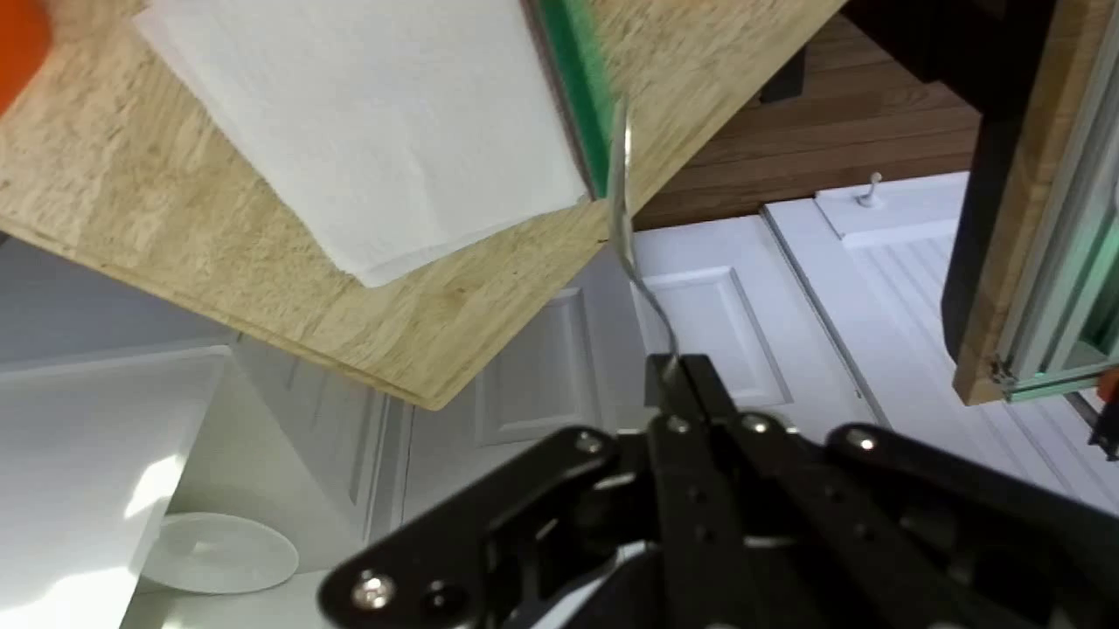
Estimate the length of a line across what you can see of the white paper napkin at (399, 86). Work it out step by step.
Physical size ≈ 15.3 cm
Endpoints: (241, 153), (528, 33)
Size in the image = sqrt((528 - 241)^2 + (153 - 33)^2) = 311 px
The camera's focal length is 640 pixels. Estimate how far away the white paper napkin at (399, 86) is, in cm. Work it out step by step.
Depth = focal length * physical size / size in the image = 640 * 15.3 / 311 = 31.5 cm
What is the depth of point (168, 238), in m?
0.351
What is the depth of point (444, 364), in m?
0.433
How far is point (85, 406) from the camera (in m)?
0.516
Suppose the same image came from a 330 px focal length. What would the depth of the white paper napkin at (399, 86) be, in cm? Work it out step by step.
Depth = focal length * physical size / size in the image = 330 * 15.3 / 311 = 16.2 cm
